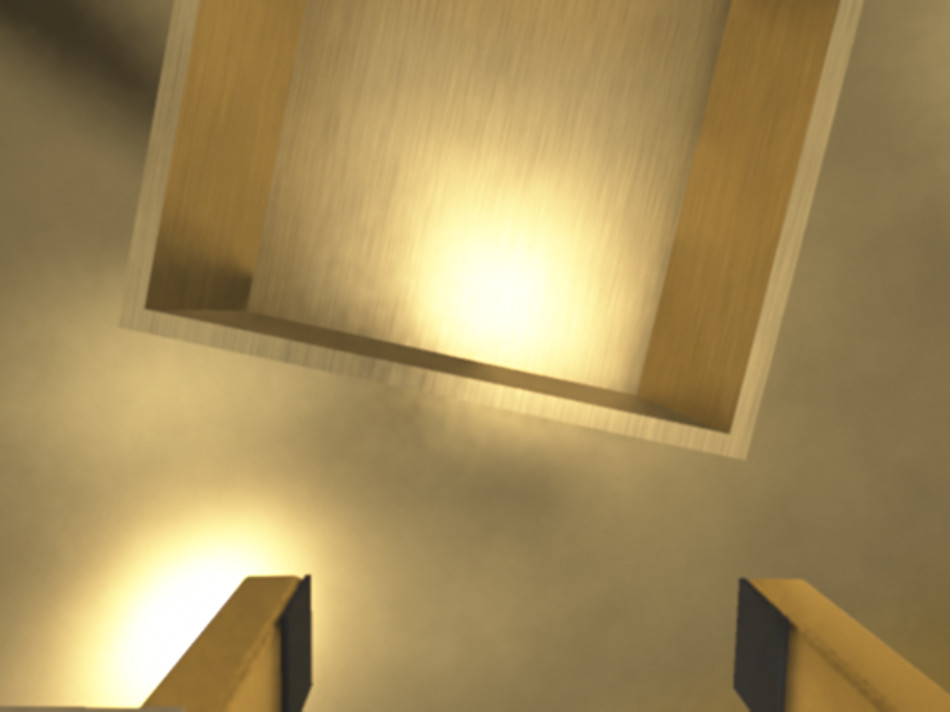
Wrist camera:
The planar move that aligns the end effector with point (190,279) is 0.098m to the left and 0.068m up.
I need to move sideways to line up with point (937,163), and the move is 0.197m to the right.
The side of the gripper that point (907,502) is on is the right.
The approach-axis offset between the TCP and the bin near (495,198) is 0.141m.
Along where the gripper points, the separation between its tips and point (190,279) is 0.083m.
